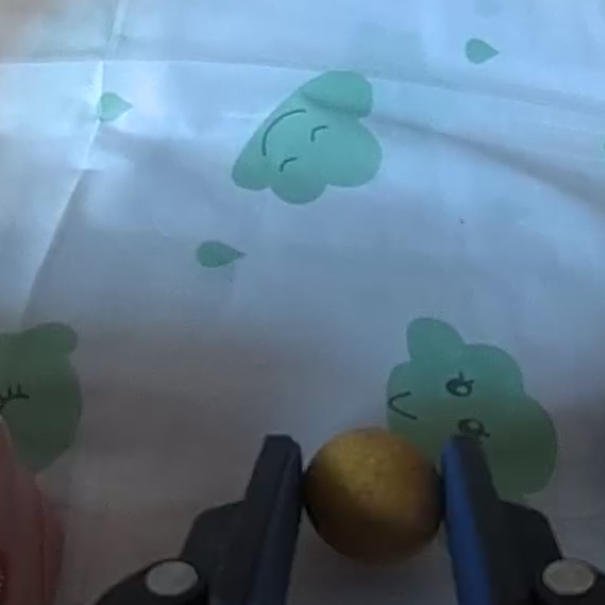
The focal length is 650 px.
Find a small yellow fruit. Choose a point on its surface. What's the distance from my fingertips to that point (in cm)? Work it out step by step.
Where the fingertips would meet: at (370, 461), depth ~ 13.1 cm
Small yellow fruit: at (374, 492), depth ~ 11.1 cm
Ahead = object depth - fingertip depth = 11.1 - 13.1 = -2.0 cm
Right of the fingertips ~ 0.1 cm
Down from the fingertips ~ 0.1 cm
Distance = sqrt(ahead**2 + right**2 + down**2) = sqrt((-2.0)**2 + 0.1**2 + 0.1**2) = 2.0 cm
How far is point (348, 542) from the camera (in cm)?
11.2
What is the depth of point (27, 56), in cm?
21.7
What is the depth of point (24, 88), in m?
0.215
